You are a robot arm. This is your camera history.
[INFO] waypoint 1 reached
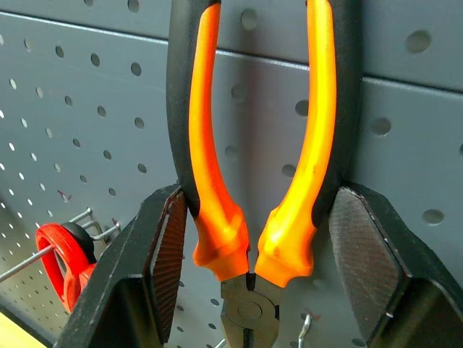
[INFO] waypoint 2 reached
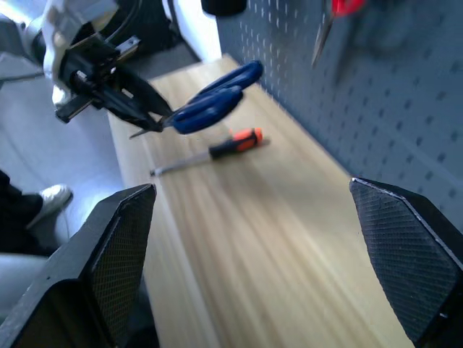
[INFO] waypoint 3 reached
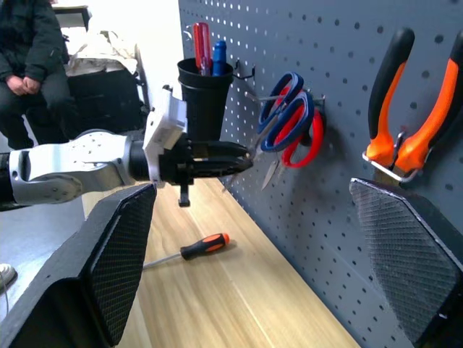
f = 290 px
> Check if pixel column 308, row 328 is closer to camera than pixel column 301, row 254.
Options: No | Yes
Yes
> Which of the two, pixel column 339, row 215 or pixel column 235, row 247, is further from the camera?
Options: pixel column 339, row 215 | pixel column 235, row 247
pixel column 235, row 247
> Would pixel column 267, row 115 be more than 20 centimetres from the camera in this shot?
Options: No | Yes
Yes
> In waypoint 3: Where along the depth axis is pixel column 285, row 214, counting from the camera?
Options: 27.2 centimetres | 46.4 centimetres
46.4 centimetres
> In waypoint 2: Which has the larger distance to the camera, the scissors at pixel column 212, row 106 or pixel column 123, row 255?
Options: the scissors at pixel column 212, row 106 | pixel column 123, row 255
the scissors at pixel column 212, row 106
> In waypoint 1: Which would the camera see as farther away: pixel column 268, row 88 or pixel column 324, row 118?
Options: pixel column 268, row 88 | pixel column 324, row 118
pixel column 268, row 88
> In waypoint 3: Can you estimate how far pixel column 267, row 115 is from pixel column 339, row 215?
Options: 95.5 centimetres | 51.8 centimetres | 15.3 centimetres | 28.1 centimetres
15.3 centimetres
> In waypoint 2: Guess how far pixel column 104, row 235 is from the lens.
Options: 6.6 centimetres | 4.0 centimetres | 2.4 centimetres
6.6 centimetres
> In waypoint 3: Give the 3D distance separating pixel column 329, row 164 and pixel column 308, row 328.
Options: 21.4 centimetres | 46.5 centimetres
21.4 centimetres
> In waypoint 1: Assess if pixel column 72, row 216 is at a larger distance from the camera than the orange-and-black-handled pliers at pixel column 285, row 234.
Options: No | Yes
Yes
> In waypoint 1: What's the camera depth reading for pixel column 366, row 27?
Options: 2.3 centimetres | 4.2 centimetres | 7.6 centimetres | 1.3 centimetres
7.6 centimetres
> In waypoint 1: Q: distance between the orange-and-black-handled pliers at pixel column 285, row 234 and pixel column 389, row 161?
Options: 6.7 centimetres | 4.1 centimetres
4.1 centimetres
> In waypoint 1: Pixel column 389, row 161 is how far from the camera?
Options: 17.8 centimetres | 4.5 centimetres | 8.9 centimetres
8.9 centimetres
